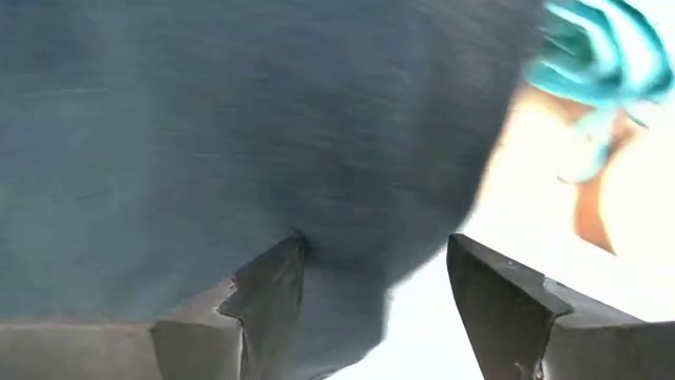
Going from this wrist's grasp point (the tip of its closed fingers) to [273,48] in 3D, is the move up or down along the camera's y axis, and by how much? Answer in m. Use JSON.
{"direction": "up", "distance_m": 0.059}

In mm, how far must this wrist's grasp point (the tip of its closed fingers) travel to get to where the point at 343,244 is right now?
11

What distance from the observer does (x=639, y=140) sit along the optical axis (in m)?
0.258

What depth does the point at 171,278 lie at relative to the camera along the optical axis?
0.128 m

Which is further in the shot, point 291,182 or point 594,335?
point 291,182

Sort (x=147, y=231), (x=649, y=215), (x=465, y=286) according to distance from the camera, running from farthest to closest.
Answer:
(x=649, y=215) → (x=147, y=231) → (x=465, y=286)

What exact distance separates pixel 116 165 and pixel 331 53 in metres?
0.082

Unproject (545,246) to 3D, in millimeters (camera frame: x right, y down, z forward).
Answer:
(156, 42, 260)

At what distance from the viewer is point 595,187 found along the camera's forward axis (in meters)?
0.264

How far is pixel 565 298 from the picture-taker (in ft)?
0.212

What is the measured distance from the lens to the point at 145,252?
126 mm

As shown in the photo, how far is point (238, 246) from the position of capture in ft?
0.395

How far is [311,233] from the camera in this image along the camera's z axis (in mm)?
112

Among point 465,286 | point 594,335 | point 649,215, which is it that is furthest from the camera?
point 649,215

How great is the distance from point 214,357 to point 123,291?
106 millimetres

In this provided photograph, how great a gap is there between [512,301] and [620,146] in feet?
0.884

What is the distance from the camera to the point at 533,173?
273mm

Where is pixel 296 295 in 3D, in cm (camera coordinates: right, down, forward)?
(-1.3, 2.9, 9.6)

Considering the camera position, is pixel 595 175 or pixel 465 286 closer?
pixel 465 286

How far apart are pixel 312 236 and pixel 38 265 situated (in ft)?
0.351

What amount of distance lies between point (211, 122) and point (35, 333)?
0.081 meters

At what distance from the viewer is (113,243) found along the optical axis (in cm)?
12.5

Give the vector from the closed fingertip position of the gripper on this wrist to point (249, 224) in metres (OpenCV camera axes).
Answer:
(-0.042, -0.007, 0.008)

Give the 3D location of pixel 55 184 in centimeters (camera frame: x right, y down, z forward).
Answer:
(-10.1, -0.3, 11.8)

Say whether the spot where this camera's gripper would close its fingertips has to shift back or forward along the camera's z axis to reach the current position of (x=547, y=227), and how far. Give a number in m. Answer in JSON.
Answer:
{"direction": "forward", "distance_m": 0.154}

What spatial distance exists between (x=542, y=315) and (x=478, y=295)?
0.023 metres
